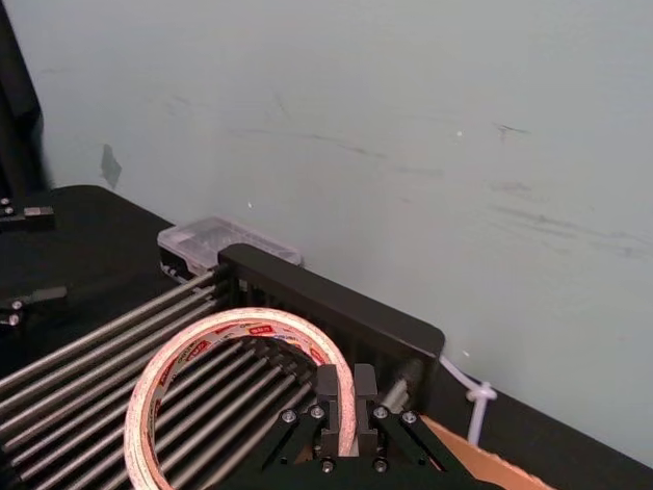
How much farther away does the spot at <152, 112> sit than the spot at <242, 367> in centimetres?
Approx. 20.8 centimeters.

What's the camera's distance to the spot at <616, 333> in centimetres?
Approx. 29.4 centimeters.

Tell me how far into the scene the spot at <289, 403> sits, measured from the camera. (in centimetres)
Approx. 31.8 centimeters.

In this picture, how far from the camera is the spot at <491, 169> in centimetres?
Approx. 31.0 centimeters.

